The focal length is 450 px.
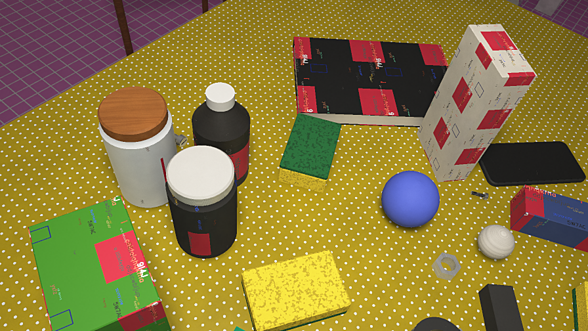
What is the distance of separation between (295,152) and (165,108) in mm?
175

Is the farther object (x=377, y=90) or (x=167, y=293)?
(x=377, y=90)

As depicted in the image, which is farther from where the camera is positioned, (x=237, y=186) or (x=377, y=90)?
(x=377, y=90)

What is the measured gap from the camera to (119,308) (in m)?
0.305

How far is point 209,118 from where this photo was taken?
0.477 meters

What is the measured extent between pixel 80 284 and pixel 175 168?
13.9 cm

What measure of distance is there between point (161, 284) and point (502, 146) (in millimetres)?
486

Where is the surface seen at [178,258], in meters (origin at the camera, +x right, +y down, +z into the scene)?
(-0.127, 0.102, 0.498)

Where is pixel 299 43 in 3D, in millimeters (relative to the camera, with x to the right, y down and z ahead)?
(9, -191, 710)

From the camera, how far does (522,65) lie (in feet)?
1.533

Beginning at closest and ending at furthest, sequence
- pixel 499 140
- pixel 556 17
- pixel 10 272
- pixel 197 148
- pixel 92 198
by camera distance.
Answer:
pixel 197 148, pixel 10 272, pixel 92 198, pixel 499 140, pixel 556 17

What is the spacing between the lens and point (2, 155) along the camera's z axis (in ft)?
1.820

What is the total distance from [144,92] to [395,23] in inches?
20.05

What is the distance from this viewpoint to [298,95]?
63.9 centimetres

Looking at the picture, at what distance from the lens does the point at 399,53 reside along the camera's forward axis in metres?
0.719

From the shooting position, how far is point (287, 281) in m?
0.467

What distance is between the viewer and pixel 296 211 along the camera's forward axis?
21.61 inches

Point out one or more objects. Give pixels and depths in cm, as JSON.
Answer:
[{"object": "nut", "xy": [450, 263], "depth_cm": 52.2}, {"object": "sponge", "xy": [294, 292], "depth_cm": 46.0}, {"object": "ball", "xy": [410, 199], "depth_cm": 50.4}]
